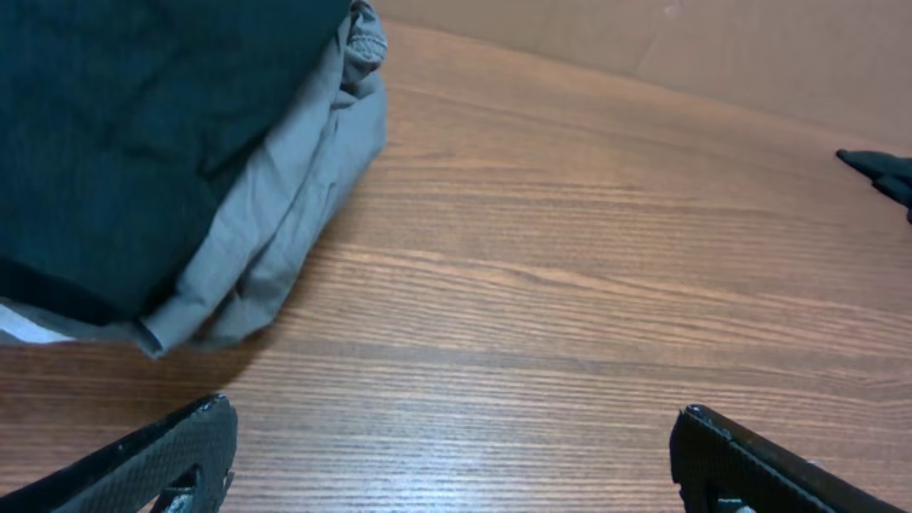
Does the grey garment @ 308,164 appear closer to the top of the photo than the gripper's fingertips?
yes
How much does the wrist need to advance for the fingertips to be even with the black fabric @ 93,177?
0.057 m
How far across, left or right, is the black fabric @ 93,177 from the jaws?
left by 0.103 m
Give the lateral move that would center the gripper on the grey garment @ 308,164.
left by 0.063 m
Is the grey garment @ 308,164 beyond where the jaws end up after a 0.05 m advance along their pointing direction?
yes
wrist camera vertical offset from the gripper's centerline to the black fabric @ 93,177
up by 0.035 m
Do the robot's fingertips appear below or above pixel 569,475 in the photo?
above
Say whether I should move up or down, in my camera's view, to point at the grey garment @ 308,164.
up
